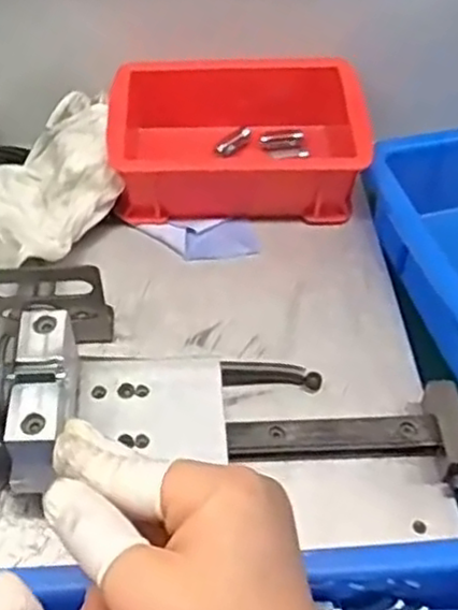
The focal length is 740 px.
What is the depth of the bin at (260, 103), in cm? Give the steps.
Opposite edges: (107, 141), (374, 141)
Real size: about 16.7 cm
Apparent size = 374 - 107 = 267 px
Depth = focal length * real size / apparent size = 740 * 16.7 / 267 = 46.3 cm
